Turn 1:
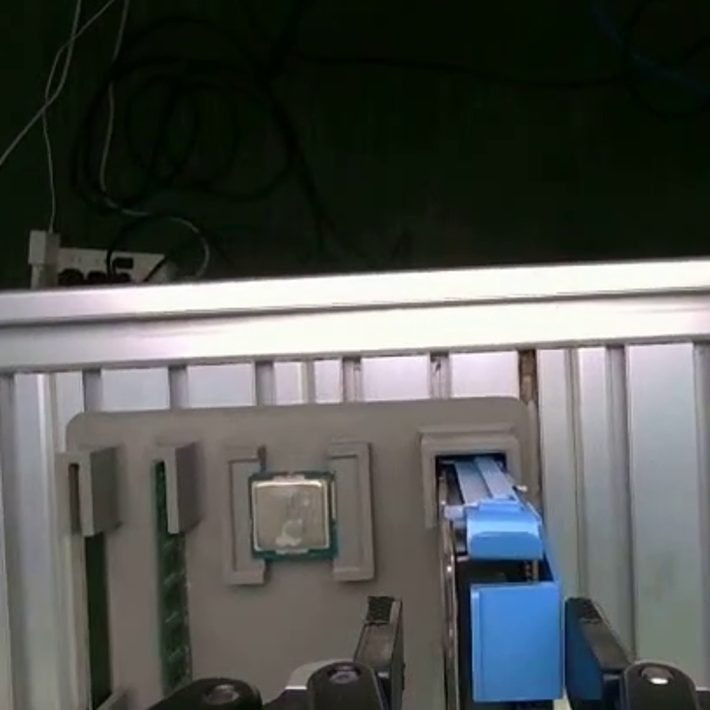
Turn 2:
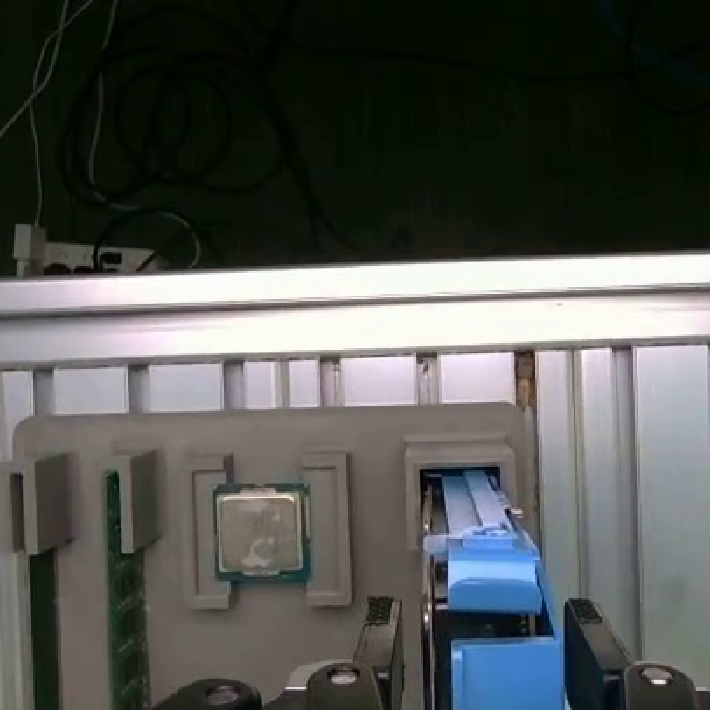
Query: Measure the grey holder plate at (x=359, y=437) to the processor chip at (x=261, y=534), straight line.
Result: Roughly 5.2 centimetres in a straight line.
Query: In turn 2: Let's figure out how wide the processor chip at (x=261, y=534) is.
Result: roughly 3.6 centimetres
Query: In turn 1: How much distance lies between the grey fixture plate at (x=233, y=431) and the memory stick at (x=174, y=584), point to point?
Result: My estimate is 6.9 centimetres.
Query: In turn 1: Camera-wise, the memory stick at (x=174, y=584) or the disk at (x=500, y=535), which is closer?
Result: Looks like the disk.
